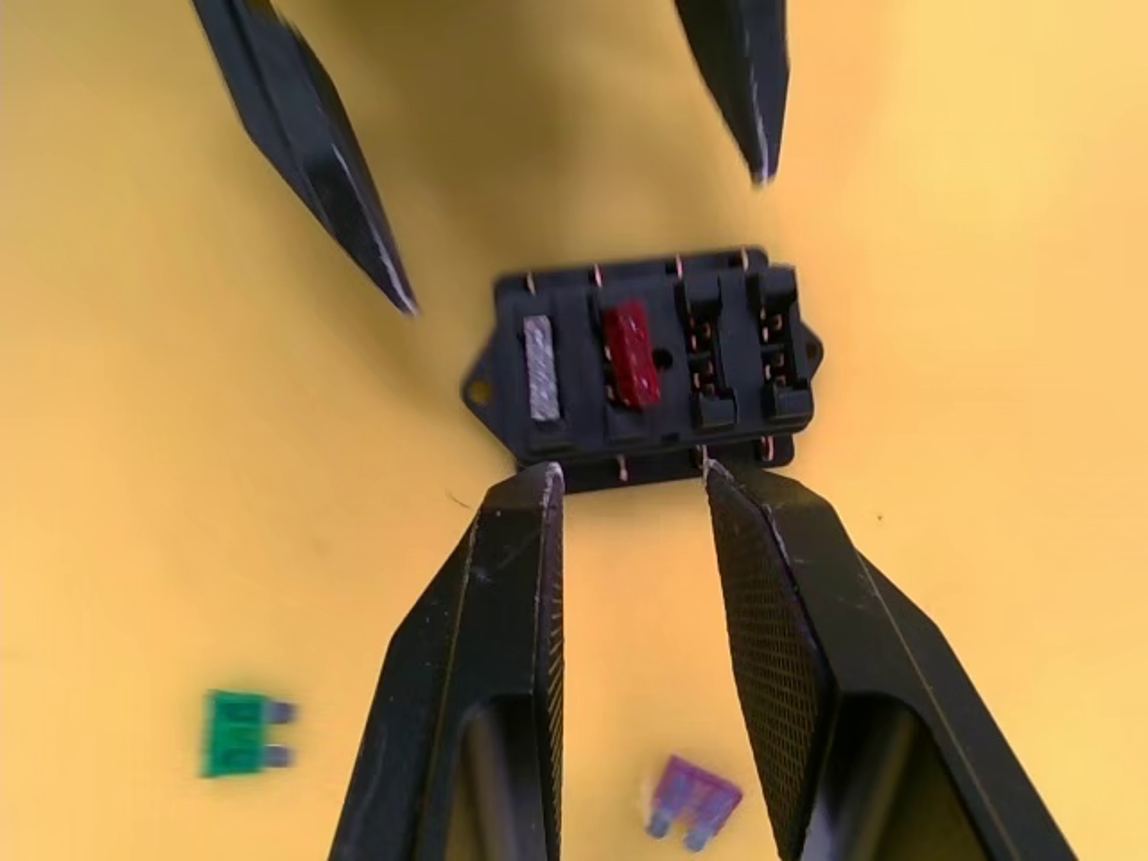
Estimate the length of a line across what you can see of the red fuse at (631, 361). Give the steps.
Actual size ≈ 2.2 cm
Opposite edges: (621, 305), (641, 407)
Size in pixels = √((641 − 621)² + (407 − 305)²) = 104 px
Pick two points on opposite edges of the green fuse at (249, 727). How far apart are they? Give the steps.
Actual size ≈ 1.8 cm
Opposite edges: (248, 774), (251, 695)
Size in pixels = √((251 − 248)² + (774 − 695)²) = 79 px
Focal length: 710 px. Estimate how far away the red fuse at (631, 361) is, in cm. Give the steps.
Depth = focal length × actual size / size in pixels = 710 × 2.2 / 104 = 15.0 cm
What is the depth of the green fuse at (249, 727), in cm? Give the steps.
Depth = focal length × actual size / size in pixels = 710 × 1.8 / 79 = 16.2 cm
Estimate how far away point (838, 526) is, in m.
0.073
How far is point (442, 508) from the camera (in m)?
0.167
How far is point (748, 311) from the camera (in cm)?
15.9
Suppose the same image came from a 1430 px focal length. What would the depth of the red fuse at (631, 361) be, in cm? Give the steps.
Depth = focal length × actual size / size in pixels = 1430 × 2.2 / 104 = 30.3 cm
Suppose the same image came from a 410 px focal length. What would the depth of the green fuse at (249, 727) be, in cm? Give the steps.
Depth = focal length × actual size / size in pixels = 410 × 1.8 / 79 = 9.3 cm
